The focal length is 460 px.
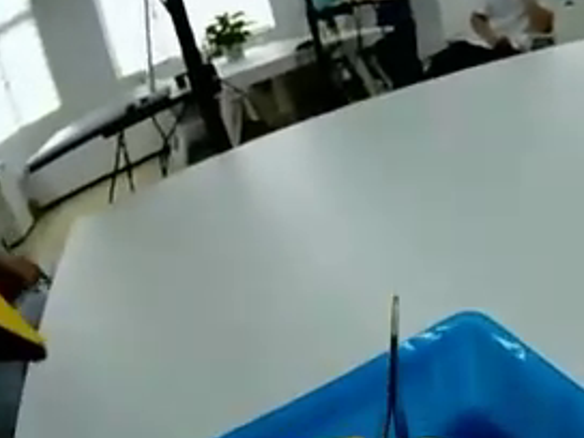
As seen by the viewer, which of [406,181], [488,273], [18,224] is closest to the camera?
[488,273]

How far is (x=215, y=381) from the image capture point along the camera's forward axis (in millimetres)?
242

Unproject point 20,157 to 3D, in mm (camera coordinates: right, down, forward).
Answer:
(-2700, -573, 3848)

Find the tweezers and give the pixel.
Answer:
(393, 368)

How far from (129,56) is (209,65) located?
353.8 centimetres

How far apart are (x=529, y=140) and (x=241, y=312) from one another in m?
0.315

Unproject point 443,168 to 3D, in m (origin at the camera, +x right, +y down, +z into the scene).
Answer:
(0.137, -0.046, 0.394)

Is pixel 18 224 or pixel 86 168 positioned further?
pixel 86 168

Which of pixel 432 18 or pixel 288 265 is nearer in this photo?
pixel 288 265

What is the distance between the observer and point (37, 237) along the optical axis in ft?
11.207

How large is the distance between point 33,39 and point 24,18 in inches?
9.49

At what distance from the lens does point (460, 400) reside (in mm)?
158

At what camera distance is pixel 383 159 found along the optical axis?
45.8cm

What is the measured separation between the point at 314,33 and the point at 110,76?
283.3cm

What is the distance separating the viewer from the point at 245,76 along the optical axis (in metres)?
1.924

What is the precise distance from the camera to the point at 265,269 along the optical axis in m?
0.334

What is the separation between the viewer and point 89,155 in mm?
4050

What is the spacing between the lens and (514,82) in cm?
59.8
